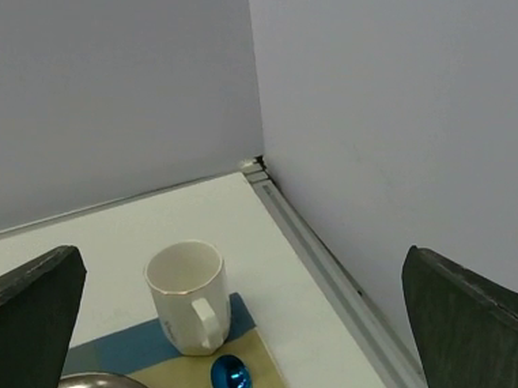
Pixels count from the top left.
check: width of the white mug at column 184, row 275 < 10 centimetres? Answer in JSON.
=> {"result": true}
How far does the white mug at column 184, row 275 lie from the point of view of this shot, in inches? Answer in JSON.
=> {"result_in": 23.1}
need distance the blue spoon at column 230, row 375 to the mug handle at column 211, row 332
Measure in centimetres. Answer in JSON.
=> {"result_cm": 5.8}
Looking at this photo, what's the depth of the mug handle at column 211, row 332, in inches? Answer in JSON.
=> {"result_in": 20.7}
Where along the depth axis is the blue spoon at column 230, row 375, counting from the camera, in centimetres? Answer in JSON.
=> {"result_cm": 55.0}
